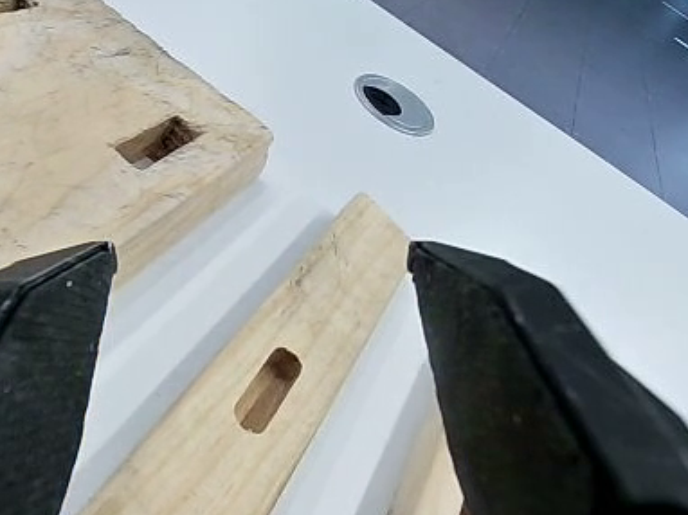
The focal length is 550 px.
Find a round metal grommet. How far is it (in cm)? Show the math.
Pixel: (384, 96)
Edges: (354, 81), (433, 128)
Span in pixels = √((433 - 354)² + (128 - 81)²) = 92 px
True span ≈ 5.7 cm
Distance from the camera = focal length × true span / span in pixels = 550 × 5.7 / 92 = 34.1 cm
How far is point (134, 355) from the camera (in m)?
0.169
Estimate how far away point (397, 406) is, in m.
0.194
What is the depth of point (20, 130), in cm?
17.3
